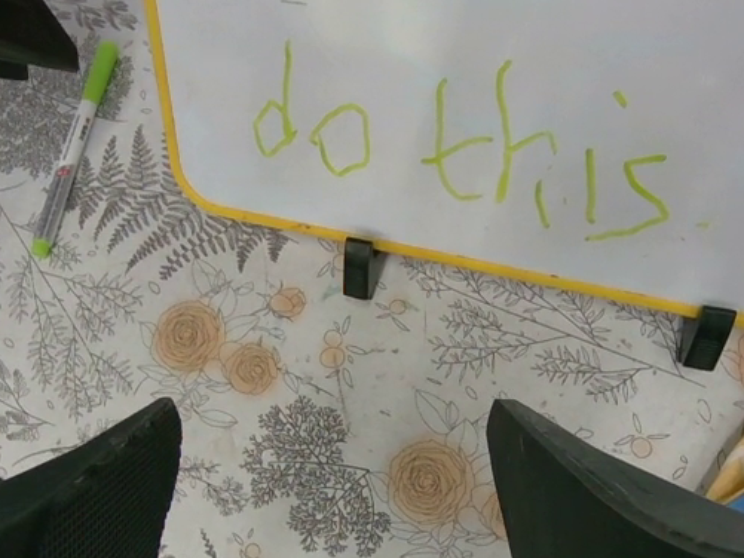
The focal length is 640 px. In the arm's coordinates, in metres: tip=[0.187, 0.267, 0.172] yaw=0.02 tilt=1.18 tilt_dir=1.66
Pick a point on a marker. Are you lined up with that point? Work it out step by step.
Marker: at (104, 58)
Spot straight below the gripper: (402, 476)
Offset right in the picture ~ -0.173 m
Offset up in the picture ~ 0.255 m
Picture right, in the arm's axes = (cos(yaw), sin(yaw)) = (cos(0.02), sin(0.02)) = (1.000, 0.020)
Picture up, in the arm's axes = (-sin(yaw), cos(yaw)) = (-0.020, 1.000)
Move = offset right * picture right + offset up * picture up = -0.173 * (1.000, 0.020) + 0.255 * (-0.020, 1.000) = (-0.178, 0.252) m
New position = tip + move = (0.187, 0.267) + (-0.178, 0.252) = (0.009, 0.519) m
Length of the move = sqrt((-0.178)**2 + 0.252**2) = 0.309 m
Lined up (within 0.02 m)? 0.309 >= 0.02, so no
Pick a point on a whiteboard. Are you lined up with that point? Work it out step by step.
Whiteboard: at (689, 147)
Spot straight below the gripper: (402, 476)
Offset right in the picture ~ 0.118 m
Offset up in the picture ~ 0.110 m
Picture right, in the arm's axes = (cos(yaw), sin(yaw)) = (cos(0.02), sin(0.02)) = (1.000, 0.020)
Picture up, in the arm's axes = (-sin(yaw), cos(yaw)) = (-0.020, 1.000)
Move = offset right * picture right + offset up * picture up = 0.118 * (1.000, 0.020) + 0.110 * (-0.020, 1.000) = (0.116, 0.112) m
New position = tip + move = (0.187, 0.267) + (0.116, 0.112) = (0.303, 0.379) m
Length of the move = sqrt(0.116**2 + 0.112**2) = 0.161 m
Lined up (within 0.02 m)? 0.161 >= 0.02, so no
